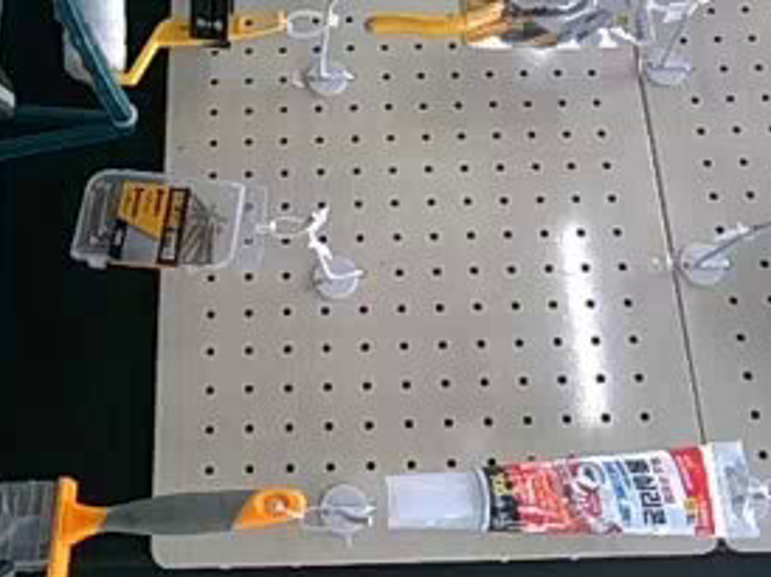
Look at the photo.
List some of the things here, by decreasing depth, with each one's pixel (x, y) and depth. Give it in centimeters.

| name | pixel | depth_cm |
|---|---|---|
| suction cup hook | [665, 68] | 51.0 |
| suction cup hook | [327, 77] | 50.8 |
| beige pegboard | [502, 215] | 48.2 |
| suction cup hook | [336, 277] | 46.6 |
| yellow handled tool | [173, 32] | 44.5 |
| suction cup hook | [344, 510] | 42.7 |
| clear plastic box | [206, 223] | 38.9 |
| silicone sealant tube | [696, 491] | 33.9 |

